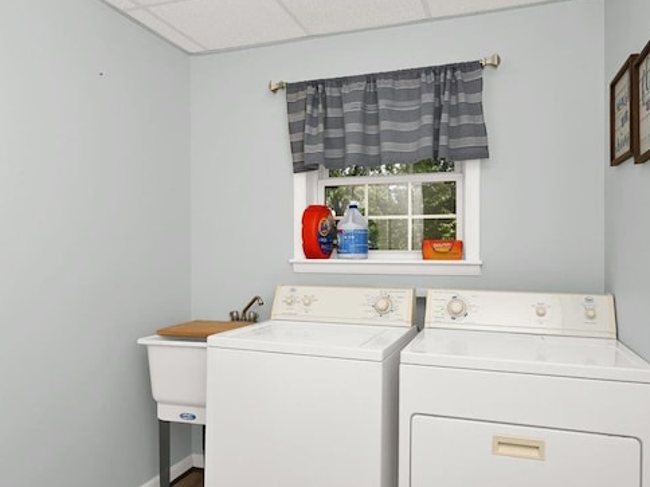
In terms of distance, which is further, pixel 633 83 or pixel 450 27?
pixel 450 27

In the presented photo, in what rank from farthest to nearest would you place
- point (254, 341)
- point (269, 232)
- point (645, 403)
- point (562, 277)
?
1. point (269, 232)
2. point (562, 277)
3. point (254, 341)
4. point (645, 403)

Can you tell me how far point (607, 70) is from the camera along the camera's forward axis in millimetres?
2042

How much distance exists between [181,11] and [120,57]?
1.19ft

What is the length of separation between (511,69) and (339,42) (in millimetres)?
887

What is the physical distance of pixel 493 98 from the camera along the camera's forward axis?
7.45ft

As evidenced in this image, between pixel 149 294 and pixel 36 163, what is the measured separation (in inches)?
33.1

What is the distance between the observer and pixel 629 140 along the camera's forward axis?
1.63 m

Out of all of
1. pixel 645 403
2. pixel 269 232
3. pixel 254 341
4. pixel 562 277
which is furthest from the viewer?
pixel 269 232

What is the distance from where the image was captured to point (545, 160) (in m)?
2.18

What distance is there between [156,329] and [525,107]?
2.14 metres

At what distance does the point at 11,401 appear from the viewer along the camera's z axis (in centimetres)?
179

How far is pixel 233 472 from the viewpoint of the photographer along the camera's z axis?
5.87 feet

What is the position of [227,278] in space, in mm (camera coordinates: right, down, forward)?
(-551, 201, 2747)

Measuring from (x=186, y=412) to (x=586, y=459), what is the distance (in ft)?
5.43

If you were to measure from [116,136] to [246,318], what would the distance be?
3.65 ft

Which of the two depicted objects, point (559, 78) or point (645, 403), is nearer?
point (645, 403)

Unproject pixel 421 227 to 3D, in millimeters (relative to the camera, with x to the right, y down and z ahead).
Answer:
(516, -85, 2550)

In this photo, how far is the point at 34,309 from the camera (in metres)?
1.89

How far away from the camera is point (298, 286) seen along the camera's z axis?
241 cm

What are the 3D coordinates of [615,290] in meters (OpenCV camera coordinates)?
(1.17, 0.19, 1.87)

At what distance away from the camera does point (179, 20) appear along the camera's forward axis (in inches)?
94.6

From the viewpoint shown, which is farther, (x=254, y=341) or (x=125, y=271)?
(x=125, y=271)
